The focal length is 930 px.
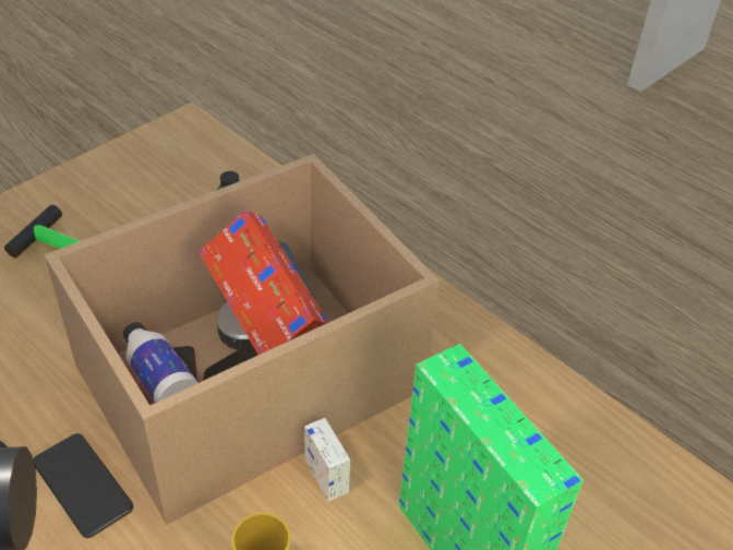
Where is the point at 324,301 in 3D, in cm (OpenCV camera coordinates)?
(-6.5, 4.1, 142.6)

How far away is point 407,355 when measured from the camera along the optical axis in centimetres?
123.1

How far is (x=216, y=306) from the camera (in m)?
1.397

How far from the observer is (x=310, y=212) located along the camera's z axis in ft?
4.550

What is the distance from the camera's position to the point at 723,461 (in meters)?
2.299

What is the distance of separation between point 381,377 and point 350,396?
4.9cm

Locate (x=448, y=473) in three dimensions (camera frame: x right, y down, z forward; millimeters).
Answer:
(89, 215, 1011)

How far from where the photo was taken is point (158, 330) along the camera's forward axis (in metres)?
1.356

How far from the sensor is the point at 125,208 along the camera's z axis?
156.3 cm

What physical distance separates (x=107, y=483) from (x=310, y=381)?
298mm

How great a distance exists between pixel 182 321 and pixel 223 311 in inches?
2.65

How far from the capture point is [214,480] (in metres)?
1.151

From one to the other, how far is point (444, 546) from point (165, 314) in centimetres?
52.6

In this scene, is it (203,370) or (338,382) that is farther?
(203,370)

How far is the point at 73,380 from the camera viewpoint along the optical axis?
51.32 inches

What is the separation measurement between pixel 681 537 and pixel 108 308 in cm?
80.6

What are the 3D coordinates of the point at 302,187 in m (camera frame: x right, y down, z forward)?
(-0.093, -0.127, 1.343)

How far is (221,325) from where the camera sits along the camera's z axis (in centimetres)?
133.7

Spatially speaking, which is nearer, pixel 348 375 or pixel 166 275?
pixel 348 375

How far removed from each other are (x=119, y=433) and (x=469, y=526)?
47.7cm
